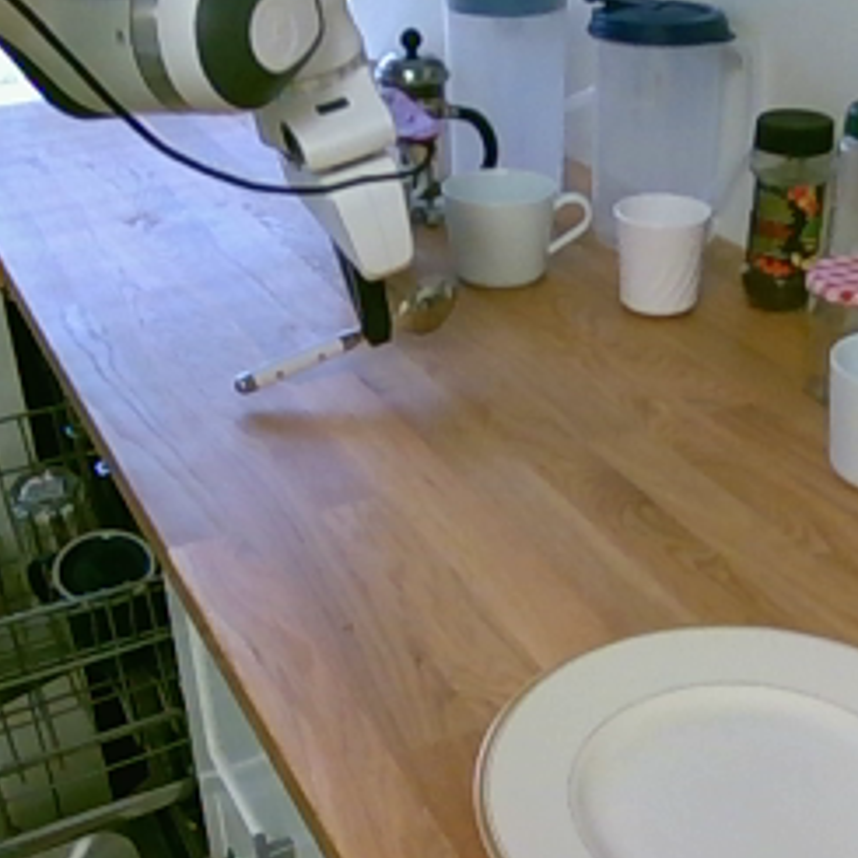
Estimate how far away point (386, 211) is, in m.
0.892
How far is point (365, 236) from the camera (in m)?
0.894
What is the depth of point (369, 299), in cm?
101.3
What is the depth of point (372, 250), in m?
0.900
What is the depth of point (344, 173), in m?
0.880
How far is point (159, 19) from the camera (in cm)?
77.8
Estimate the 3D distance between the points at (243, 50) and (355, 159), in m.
0.111
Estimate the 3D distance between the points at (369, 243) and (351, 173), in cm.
4.5
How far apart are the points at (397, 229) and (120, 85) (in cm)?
18.9
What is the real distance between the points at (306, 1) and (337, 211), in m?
0.127
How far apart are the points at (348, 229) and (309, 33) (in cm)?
12.1
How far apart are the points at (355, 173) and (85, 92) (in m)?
0.169
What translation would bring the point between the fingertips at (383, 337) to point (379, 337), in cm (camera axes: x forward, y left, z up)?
-1.1, 0.1, -0.2
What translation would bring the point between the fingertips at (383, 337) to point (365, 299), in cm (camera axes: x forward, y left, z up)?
-4.0, 0.8, 2.2
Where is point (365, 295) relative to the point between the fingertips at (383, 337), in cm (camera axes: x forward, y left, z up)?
-4.2, 0.8, 2.4
